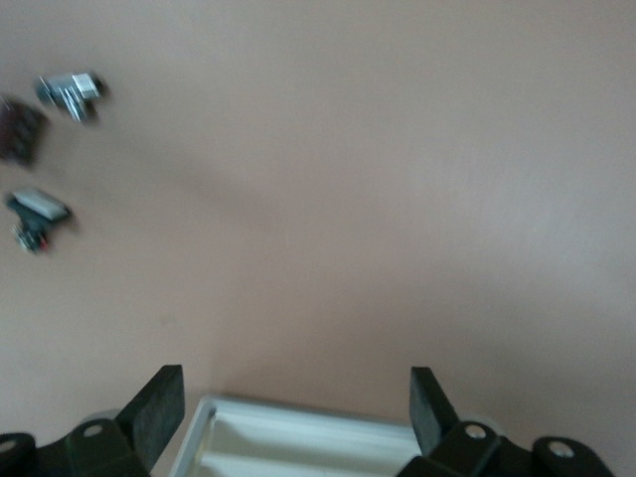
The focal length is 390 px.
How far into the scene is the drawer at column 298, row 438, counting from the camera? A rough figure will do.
Estimated at 46 centimetres.
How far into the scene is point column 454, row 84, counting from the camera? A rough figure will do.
Estimated at 38 centimetres.
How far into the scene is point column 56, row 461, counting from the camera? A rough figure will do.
Estimated at 10 centimetres.
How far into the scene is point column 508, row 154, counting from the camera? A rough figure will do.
Estimated at 40 centimetres.
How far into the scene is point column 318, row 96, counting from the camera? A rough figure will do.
Estimated at 39 centimetres.
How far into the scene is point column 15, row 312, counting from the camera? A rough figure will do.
Estimated at 45 centimetres.
